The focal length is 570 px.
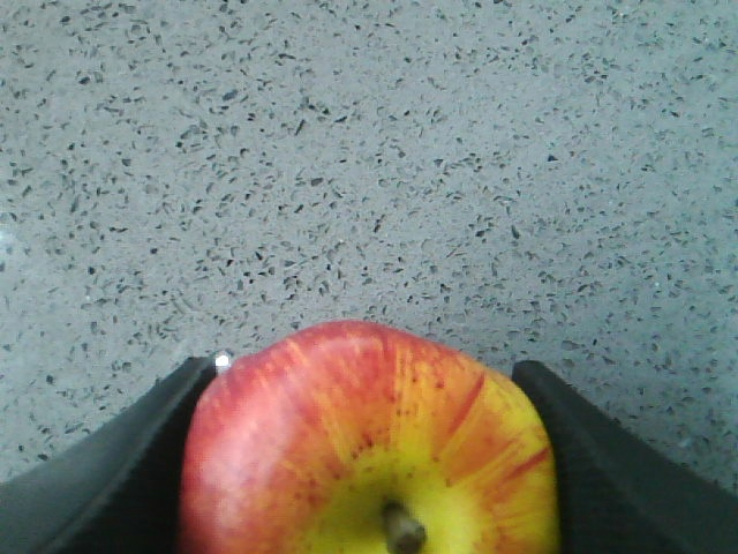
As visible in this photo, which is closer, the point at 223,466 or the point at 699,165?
the point at 223,466

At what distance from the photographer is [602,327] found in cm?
16.4

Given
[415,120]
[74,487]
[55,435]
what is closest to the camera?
[74,487]

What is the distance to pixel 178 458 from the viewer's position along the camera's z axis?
90 millimetres

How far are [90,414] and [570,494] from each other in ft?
0.373

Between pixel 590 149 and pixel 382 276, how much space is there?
0.246ft

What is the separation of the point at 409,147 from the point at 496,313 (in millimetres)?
53

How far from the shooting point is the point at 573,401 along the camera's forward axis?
0.096 m

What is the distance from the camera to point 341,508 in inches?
3.23

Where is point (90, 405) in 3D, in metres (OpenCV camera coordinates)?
(-0.068, 0.037, 0.142)

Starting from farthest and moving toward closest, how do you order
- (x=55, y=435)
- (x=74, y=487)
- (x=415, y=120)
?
(x=415, y=120) > (x=55, y=435) > (x=74, y=487)

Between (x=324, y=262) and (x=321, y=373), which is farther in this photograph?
(x=324, y=262)

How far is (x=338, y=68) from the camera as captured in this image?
0.536 ft

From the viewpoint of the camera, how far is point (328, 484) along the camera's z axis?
8.1 centimetres

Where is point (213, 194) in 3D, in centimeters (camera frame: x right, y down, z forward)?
(-4.1, -1.7, 15.4)

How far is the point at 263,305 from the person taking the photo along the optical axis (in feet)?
0.499

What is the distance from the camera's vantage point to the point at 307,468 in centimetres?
8.0

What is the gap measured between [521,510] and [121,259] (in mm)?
114

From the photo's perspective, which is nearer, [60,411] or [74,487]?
[74,487]

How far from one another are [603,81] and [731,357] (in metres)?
0.090

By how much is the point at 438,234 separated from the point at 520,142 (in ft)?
0.130

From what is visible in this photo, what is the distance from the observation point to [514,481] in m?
0.087

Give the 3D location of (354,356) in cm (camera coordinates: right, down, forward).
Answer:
(-0.2, 1.5, 8.7)
